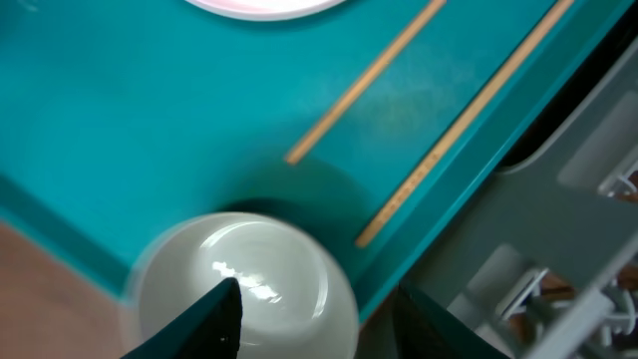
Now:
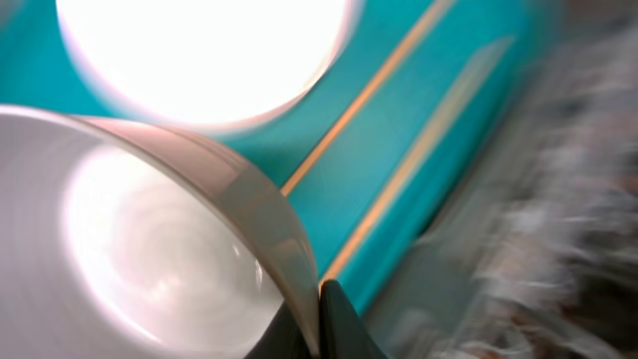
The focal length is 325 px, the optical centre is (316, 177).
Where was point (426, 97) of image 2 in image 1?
out of view
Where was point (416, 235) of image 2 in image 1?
[500, 167]
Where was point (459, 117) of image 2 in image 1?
[575, 18]
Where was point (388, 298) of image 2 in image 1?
[459, 238]
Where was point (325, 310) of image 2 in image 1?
on the gripper
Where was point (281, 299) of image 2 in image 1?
moved
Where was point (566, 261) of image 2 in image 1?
out of view
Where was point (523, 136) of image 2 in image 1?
out of view
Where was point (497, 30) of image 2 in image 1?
out of view
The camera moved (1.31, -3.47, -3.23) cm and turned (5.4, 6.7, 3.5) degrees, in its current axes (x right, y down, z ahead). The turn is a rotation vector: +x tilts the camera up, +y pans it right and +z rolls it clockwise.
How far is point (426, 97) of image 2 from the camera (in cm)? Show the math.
In image 1: out of view, so can't triangulate
Depth ≈ 23.4 cm
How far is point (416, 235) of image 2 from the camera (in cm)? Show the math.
In image 1: (500, 167)
Lens distortion: small
Without the rotation = (500, 167) rotated by (-5.4, -6.7, -3.5) degrees = (453, 188)
Disparity in y = 188 - 235 = -47 px
Pixels from centre = 188 - 177 = 11 px
Depth = (focal length * move down - pixels from centre * move ahead) / disparity = (325 * (-3.47) - 11 * (-3.23)) / (-47) = (-1127.75 - (-35.53)) / (-47) = -1092.22 / (-47) = 23.2 cm
